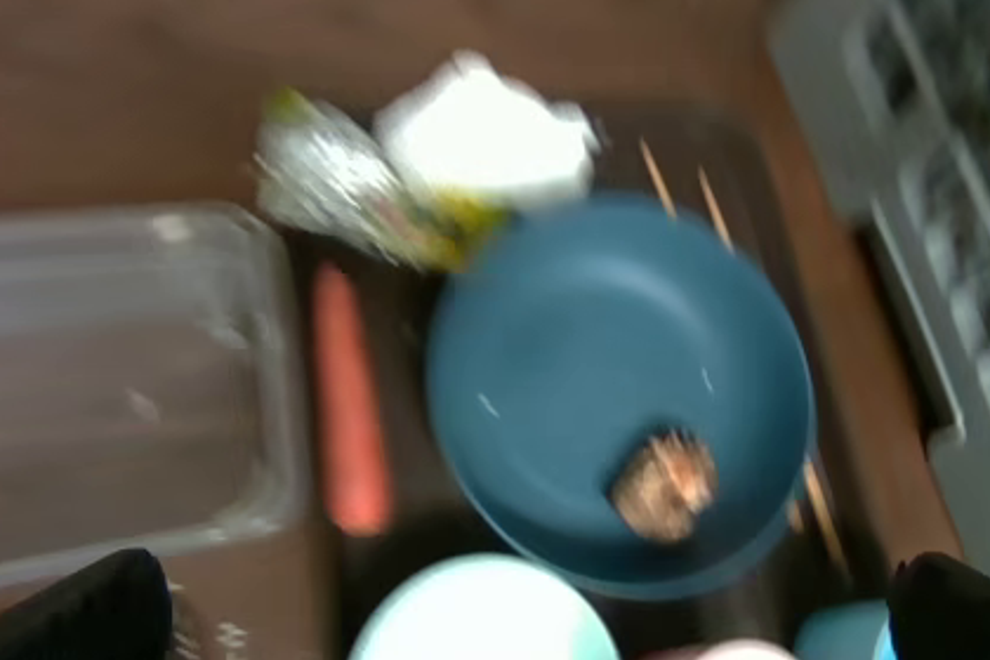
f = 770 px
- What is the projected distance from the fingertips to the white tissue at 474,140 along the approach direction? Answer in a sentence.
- Counting only the direction the gripper points, the white tissue at 474,140 is ahead of the jaw tips by 359 mm.
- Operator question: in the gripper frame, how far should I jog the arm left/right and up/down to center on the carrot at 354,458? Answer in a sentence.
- To line the gripper up with the carrot at 354,458 in its own frame, it should move 85 mm to the left and 144 mm down.
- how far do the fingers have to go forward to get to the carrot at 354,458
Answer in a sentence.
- Depth-wise, along the approach, the carrot at 354,458 lies in front of the fingers by 223 mm.
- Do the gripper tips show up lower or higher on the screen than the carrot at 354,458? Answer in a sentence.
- The gripper tips are lower in the image.
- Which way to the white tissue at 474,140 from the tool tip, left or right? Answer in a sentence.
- With respect to the fingers, the white tissue at 474,140 is located on the left.
